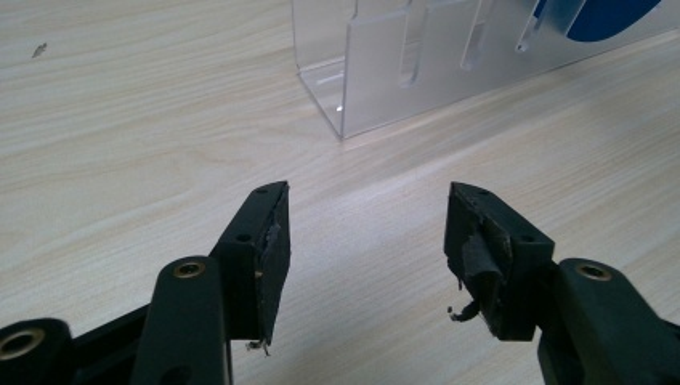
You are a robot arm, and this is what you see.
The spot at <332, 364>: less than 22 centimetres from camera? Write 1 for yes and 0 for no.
1
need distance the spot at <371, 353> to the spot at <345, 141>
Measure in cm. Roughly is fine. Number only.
11
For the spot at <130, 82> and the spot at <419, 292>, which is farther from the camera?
spot at <130, 82>
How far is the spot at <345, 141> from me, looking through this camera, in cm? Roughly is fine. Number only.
19
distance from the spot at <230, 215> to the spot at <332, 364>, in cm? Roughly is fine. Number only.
8
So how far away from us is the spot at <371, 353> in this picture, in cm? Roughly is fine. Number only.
13
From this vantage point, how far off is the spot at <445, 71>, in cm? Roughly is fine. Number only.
18
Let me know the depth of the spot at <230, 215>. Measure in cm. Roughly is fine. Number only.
16
